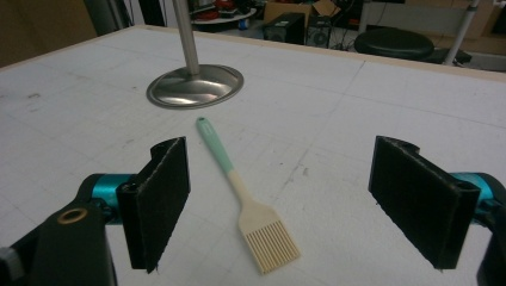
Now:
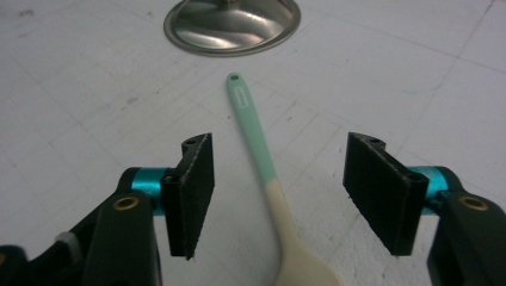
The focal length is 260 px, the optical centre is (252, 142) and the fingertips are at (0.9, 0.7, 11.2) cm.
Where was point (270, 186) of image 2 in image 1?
[230, 174]
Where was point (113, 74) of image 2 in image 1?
[113, 127]
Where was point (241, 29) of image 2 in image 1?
[203, 91]
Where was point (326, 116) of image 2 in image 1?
[264, 134]
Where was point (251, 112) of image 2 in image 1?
[214, 137]
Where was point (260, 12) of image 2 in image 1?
[215, 79]
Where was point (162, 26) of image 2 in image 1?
[145, 94]
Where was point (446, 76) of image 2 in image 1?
[337, 105]
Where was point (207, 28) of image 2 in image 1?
[178, 92]
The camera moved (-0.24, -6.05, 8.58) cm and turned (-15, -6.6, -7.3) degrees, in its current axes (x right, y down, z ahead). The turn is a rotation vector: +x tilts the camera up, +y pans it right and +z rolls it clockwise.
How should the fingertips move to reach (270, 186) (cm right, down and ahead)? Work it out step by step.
In image 1: (230, 174)
Lens distortion: small
Corrected for the turn = (230, 174) rotated by (15, 6.6, 7.3) degrees = (261, 105)
Disparity in y = 105 - 186 = -81 px
Pixels from centre = 105 - 142 = -37 px
Depth = (focal length × move down - pixels from centre × move ahead) / disparity = (260 × (-6.05) - (-37) × 8.58) / (-81) = (-1573 - (-317.46)) / (-81) = -1255.54 / (-81) = 15.5 cm
Right of the camera = (x - centre x) × depth / focal length = (270 - 252) × 15.5 / 260 = 1.1 cm
Down from the camera = (y - centre y) × depth / focal length = (186 - 142) × 15.5 / 260 = 2.6 cm
Offset = (right, down, depth) - fingertips = (1.1, 2.6, 15.5) - (0.9, 0.7, 11.2) = (0.2, 1.9, 4.3) cm
Between the fingers? no
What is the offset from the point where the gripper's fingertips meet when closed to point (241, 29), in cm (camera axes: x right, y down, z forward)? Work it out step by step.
In image 1: (203, 91)
Lens distortion: small, but there's too little parallax to triangulate reliably
Estimated depth ≈ 25.3 cm
Right of the camera = (x - centre x) × depth / focal length = (241 - 252) × 25.3 / 260 = -1.1 cm
Down from the camera = (y - centre y) × depth / focal length = (29 - 142) × 25.3 / 260 = -11.0 cm
Offset = (right, down, depth) - fingertips = (-1.1, -11.0, 25.3) - (0.9, 0.7, 11.2) = (-2.0, -11.7, 14.1) cm
Between the fingers? no
